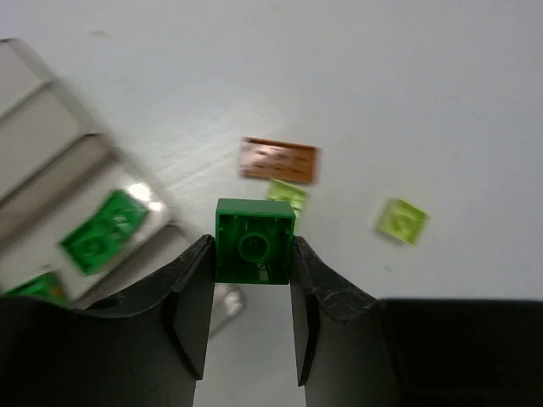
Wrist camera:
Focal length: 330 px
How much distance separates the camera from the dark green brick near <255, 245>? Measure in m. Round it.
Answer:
0.14
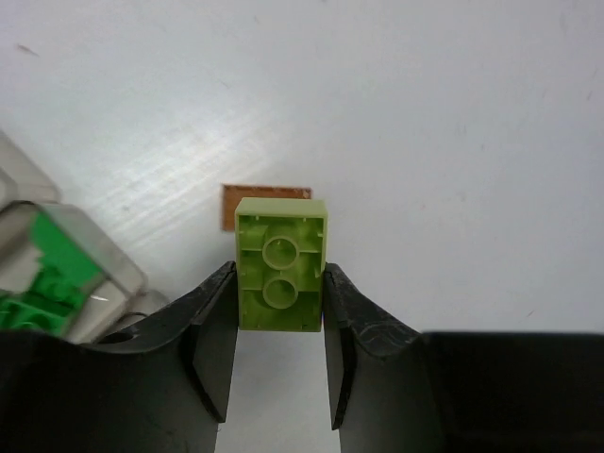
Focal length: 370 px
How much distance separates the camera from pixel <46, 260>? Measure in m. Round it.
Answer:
0.20
